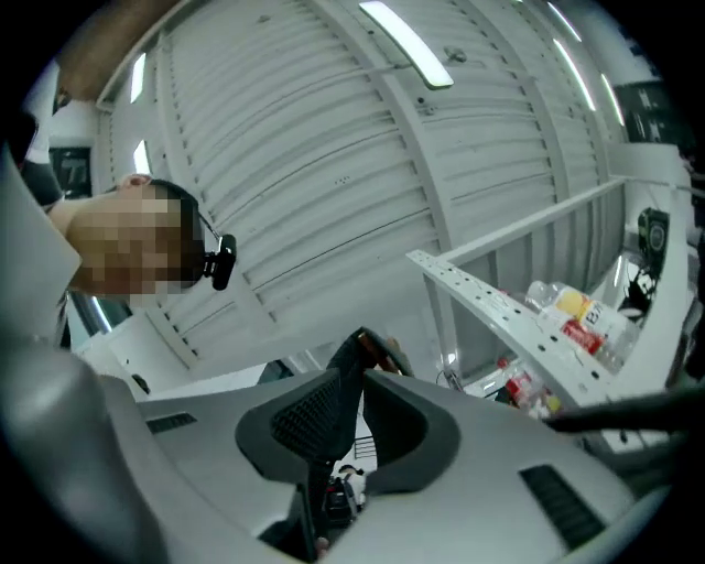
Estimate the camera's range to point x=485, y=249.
About 0.36 m.

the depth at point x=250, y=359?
About 1.52 m.

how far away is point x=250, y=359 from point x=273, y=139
About 2.11 m.

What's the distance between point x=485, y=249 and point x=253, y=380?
About 3.92 m.

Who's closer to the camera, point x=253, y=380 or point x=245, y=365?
Point x=245, y=365.

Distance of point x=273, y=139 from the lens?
About 1.05 m.

